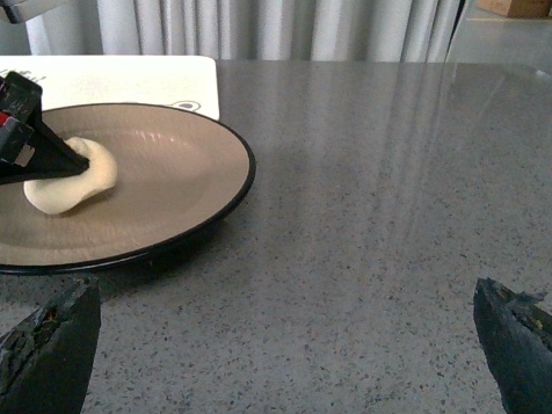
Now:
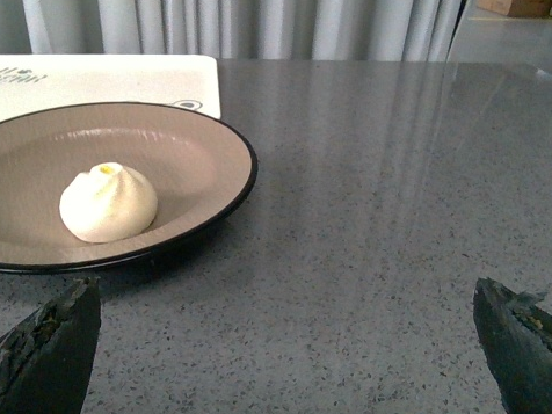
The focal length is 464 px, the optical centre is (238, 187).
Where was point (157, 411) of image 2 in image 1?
[154, 411]
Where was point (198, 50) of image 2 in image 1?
[198, 51]
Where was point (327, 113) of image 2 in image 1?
[326, 113]
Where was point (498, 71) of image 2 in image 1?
[496, 71]
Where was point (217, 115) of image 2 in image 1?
[215, 116]
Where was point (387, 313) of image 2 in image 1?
[385, 314]
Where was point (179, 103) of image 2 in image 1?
[177, 104]
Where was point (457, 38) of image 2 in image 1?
[456, 39]
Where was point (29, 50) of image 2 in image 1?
[28, 51]
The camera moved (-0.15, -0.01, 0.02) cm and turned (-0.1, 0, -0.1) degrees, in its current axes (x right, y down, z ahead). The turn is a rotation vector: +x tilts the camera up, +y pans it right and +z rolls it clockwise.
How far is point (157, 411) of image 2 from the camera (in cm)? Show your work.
Same point in image 1: (154, 411)
Lens distortion: small
Without the rotation = (154, 411) rotated by (0.1, 0, 0.1) degrees = (154, 410)
Parallax in x = 154 - 157 = -3 px, too small to triangulate
Depth ≈ 20.7 cm
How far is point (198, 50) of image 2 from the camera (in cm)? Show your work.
Same point in image 1: (198, 51)
Lens distortion: small
Without the rotation = (198, 51) rotated by (0.1, 0, 0.1) degrees = (198, 50)
Parallax in x = 198 - 198 = 0 px, too small to triangulate
Depth ≈ 72.9 cm
